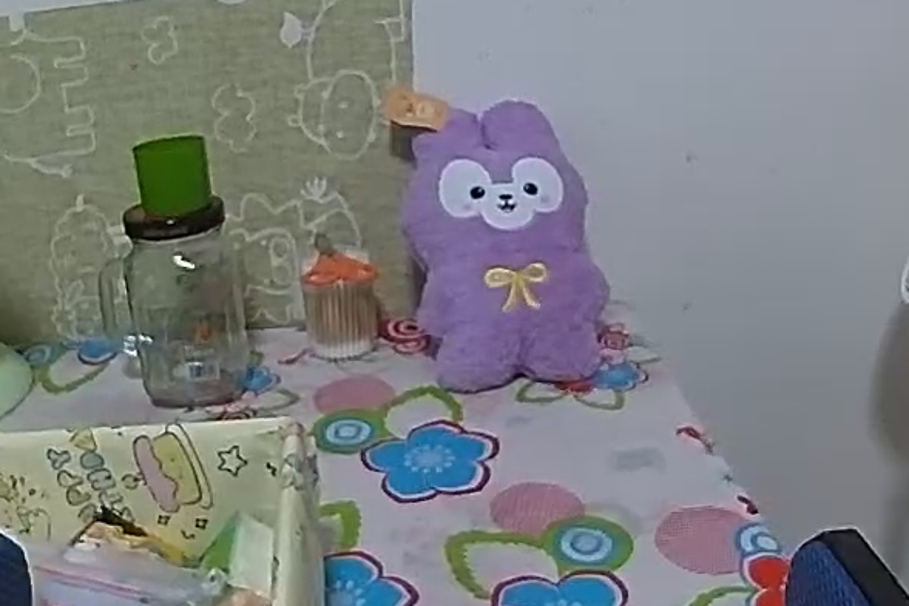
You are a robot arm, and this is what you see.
> Is the list [the green lid, the purple plush toy] already sorted by image x from smallest to largest, with x growing rightward?
1) no 2) yes
2
> If this image were shown on a transparent display and viewed from its front, is the purple plush toy to the right or left of the green lid?
1) right 2) left
1
